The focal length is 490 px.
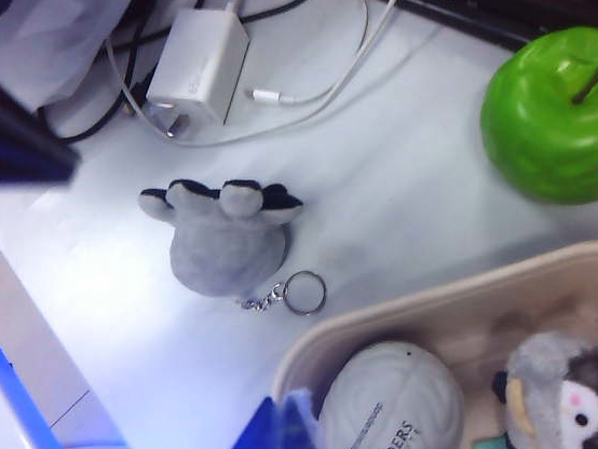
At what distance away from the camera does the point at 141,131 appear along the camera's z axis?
1.152 ft

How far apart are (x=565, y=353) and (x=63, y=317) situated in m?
0.285

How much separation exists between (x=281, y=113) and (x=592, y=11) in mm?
185

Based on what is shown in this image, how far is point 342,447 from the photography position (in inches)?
8.23

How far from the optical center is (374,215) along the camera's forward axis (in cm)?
28.3

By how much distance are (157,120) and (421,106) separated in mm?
181

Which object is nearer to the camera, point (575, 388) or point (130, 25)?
point (575, 388)

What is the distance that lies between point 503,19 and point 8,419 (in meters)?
0.376

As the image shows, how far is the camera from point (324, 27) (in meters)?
0.335

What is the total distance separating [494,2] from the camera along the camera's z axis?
0.901 feet

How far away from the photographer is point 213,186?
1.053ft

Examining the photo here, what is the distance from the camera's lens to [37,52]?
0.362 m

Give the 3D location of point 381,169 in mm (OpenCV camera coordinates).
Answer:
(49, -33, 291)

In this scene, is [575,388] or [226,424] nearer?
[575,388]

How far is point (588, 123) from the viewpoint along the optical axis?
199mm

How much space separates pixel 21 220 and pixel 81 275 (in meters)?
0.071

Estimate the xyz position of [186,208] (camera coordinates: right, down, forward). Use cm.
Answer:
(-5.3, -0.8, 23.6)

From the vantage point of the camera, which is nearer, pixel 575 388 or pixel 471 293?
pixel 575 388

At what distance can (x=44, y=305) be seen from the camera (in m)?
0.327

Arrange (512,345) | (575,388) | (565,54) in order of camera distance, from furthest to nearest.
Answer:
(512,345)
(565,54)
(575,388)

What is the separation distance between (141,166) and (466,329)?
0.234 meters

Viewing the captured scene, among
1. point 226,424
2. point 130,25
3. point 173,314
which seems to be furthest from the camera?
point 130,25

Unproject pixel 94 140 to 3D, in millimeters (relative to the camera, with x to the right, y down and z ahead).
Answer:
(-147, -60, 360)
